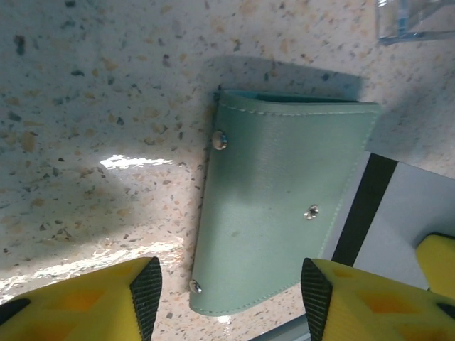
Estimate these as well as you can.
Question: To center the gripper on the point at 409,220, go left or right?
Answer: right

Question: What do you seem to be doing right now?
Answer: I seem to be reaching towards a small holder on a speckled surface, perhaps to pick it up or handle it.

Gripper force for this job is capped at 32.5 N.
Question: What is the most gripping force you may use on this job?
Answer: I may use at most 32.5 N of gripping force.

Question: how far ahead along the gripper direction is the point at 409,220
Answer: ~42 millimetres

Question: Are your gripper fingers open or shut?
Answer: Open, with a gap between them

Question: How far must I push the gripper forward so the fingertips line up with the closed card holder at 277,206?
Answer: ~29 millimetres

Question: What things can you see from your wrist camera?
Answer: I can see a green-blue snap-fastened holder, a pale flat item with a black stripe, part of a clear plastic object, a bit of something yellow at the right edge and my gripper fingers on a speckled surface.

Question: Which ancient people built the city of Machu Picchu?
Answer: The Inca

Question: For the closed card holder at 277,206, give the up-or-down offset from the gripper's boresight in the wrist image.
Answer: up by 7 millimetres

